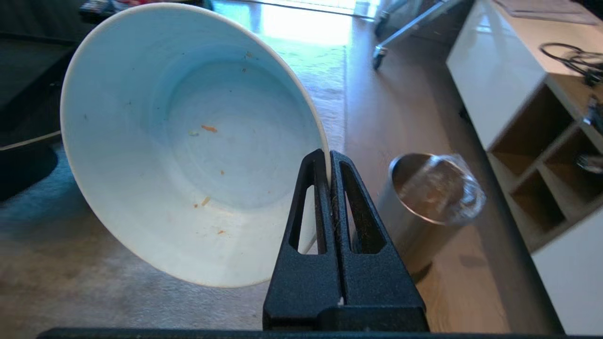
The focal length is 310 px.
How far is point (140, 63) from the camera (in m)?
0.138
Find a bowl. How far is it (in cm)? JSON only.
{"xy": [191, 126], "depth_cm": 17.2}
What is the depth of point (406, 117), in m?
1.290
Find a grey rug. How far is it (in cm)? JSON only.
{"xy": [76, 281], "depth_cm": 74.0}
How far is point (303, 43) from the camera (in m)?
1.594
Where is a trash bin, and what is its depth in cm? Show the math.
Position in the image: (432, 200)
Endpoints: (400, 156), (450, 239)
Size in pixels = √((450 - 400)² + (239 - 156)²) = 97 px
Physical size ≈ 21.4 cm
Distance from the camera = focal length · physical size / size in pixels = 310 · 21.4 / 97 = 68.4 cm
